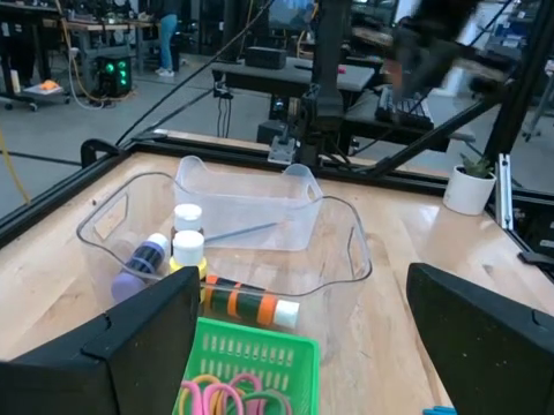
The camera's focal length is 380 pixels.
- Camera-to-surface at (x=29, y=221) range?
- Roughly 49.1 cm.
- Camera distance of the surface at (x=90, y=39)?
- About 480.7 cm.
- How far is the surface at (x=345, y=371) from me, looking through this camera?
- That's 34.7 cm.
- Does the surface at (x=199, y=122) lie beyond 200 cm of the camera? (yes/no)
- yes
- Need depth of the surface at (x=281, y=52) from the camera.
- That's 113.6 cm.
